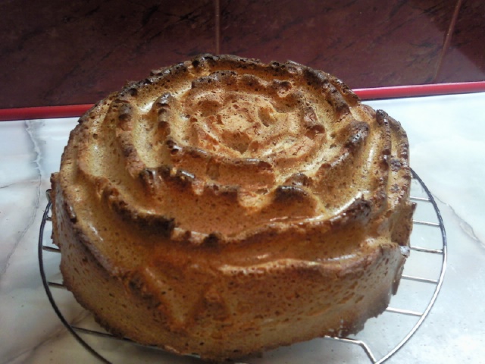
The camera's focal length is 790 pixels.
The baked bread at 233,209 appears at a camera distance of 52.7 centimeters.
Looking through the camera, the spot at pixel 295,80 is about 66.4 centimeters away.
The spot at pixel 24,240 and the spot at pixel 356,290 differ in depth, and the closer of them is the spot at pixel 356,290.
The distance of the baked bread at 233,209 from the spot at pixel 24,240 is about 24.4 centimeters.
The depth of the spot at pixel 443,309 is 63.7 centimeters.
